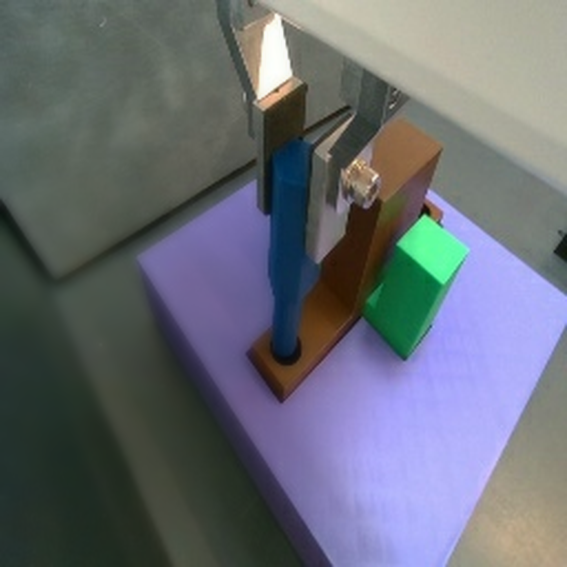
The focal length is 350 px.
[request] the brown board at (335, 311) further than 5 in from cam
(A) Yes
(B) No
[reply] A
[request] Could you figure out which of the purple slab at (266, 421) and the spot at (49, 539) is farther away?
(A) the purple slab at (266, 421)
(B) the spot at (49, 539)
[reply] A
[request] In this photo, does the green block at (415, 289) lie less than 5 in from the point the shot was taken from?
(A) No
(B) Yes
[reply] A
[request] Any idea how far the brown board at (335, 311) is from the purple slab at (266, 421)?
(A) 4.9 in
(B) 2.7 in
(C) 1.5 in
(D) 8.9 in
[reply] B
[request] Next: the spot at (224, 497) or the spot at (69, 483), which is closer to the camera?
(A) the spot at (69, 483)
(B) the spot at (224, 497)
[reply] A
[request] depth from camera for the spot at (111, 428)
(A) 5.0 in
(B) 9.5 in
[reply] B
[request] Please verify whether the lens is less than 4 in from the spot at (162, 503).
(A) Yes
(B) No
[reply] B
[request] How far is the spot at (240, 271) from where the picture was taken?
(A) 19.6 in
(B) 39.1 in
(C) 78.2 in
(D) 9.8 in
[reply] D
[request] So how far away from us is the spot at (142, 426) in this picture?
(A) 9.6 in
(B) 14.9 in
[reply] A
